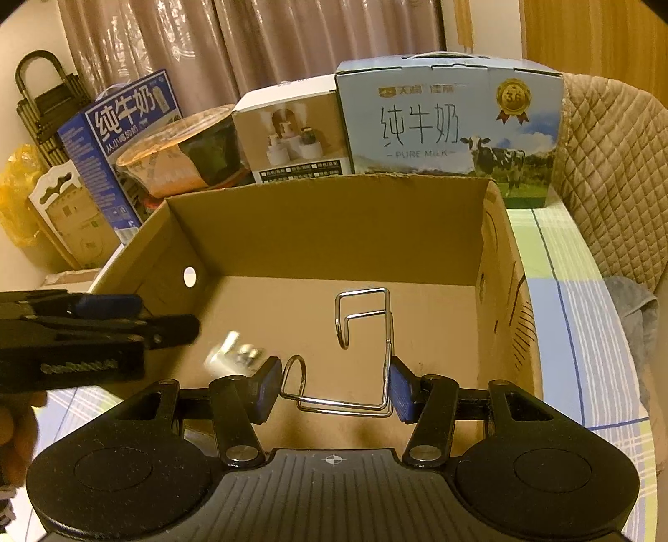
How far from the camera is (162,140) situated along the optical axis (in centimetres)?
34.0

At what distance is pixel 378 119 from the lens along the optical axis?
308mm

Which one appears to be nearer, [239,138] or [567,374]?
[567,374]

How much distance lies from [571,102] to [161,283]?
60.1 centimetres

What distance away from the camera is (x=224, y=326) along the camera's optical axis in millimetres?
334

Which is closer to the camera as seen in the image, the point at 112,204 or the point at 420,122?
the point at 420,122

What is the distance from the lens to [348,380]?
0.267 m

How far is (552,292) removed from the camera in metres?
0.276

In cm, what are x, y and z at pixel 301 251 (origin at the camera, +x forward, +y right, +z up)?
(32.1, -3.3, 3.9)

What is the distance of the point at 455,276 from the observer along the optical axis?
29.9 centimetres

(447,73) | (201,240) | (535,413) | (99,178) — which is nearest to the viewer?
(535,413)

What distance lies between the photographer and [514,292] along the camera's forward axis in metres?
0.149

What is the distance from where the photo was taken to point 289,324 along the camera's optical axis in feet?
1.048

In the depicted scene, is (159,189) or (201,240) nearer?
(201,240)

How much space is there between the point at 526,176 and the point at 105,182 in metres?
0.616

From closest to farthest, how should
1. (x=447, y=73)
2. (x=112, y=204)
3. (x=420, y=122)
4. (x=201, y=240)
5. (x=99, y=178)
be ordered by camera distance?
1. (x=447, y=73)
2. (x=420, y=122)
3. (x=201, y=240)
4. (x=99, y=178)
5. (x=112, y=204)

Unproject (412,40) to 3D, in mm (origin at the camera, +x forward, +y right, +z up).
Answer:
(915, 311, 984)

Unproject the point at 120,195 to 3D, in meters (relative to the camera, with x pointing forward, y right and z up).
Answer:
(0.401, -0.342, 0.150)

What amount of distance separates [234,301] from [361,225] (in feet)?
0.579

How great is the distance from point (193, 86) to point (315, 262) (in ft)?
4.494

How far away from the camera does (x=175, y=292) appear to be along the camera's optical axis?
0.328 meters

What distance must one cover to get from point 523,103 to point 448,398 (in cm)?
35.4

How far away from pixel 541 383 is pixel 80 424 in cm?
45.7
